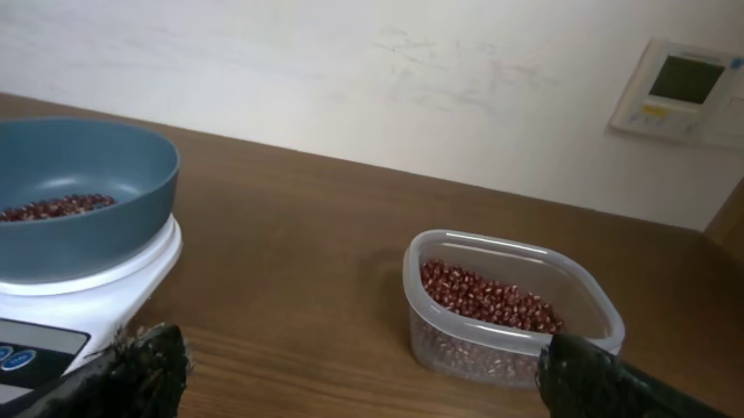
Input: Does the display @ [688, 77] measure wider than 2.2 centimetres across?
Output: Yes
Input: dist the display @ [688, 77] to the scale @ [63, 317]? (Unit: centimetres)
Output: 76 centimetres
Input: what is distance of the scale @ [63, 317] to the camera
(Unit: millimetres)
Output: 253 millimetres
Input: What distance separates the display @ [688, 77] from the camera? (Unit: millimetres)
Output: 526 millimetres
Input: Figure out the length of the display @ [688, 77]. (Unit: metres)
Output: 0.08 metres
